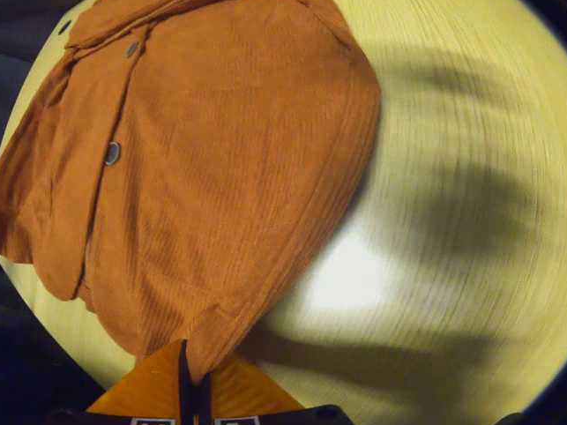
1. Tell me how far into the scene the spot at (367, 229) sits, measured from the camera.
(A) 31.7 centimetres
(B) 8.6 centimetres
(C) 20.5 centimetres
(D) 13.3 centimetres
D
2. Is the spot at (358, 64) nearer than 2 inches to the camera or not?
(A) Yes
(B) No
B
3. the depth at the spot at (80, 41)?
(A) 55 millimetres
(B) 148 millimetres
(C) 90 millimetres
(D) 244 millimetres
D
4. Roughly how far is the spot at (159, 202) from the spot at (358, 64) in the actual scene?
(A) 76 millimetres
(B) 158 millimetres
B
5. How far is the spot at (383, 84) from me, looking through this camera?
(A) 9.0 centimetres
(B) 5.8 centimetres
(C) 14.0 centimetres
C
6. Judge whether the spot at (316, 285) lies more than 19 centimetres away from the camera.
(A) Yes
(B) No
B
